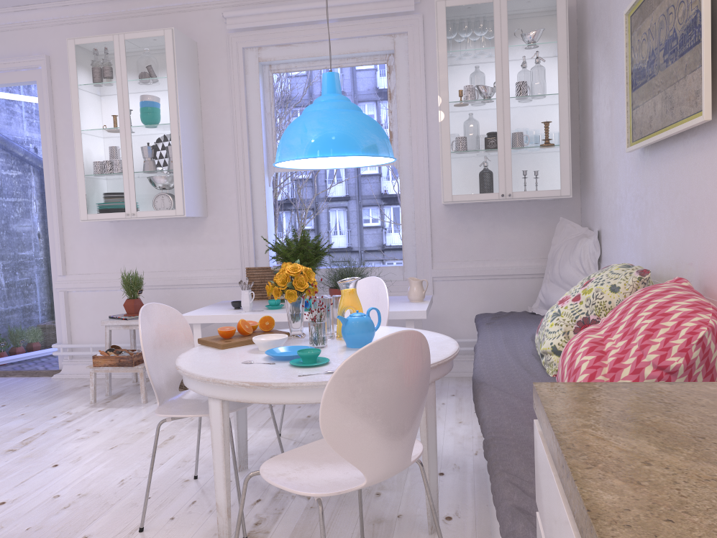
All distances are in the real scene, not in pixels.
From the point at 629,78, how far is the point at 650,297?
4.14 feet

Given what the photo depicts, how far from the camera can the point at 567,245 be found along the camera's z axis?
4159mm

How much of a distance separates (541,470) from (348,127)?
6.37 ft

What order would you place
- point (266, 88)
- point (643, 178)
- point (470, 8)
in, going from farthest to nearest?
point (266, 88) > point (470, 8) > point (643, 178)

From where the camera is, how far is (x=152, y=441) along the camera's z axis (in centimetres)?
346

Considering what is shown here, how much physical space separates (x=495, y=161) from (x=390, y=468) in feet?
9.26

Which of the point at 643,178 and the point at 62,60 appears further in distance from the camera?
the point at 62,60

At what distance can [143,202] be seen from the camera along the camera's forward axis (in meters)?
4.54

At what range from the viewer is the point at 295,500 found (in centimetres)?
264

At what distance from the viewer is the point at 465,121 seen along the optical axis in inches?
163

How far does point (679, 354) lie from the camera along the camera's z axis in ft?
5.83

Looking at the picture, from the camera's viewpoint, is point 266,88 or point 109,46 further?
point 266,88

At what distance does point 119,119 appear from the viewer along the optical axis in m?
4.52

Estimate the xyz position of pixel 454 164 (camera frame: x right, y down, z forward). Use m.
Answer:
(0.62, -0.68, 4.17)

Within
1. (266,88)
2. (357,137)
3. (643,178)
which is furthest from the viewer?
(266,88)

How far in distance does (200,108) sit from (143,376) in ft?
6.64

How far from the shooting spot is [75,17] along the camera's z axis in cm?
492

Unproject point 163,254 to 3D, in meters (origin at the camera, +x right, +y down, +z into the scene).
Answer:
(-1.52, -0.11, 4.97)

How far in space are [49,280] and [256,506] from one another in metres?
4.37

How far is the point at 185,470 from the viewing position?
9.94 ft

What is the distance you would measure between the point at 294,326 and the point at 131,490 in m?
1.02

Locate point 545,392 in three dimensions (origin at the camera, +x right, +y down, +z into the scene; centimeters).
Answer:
(30, 20, 104)

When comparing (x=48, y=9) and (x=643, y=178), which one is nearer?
(x=643, y=178)
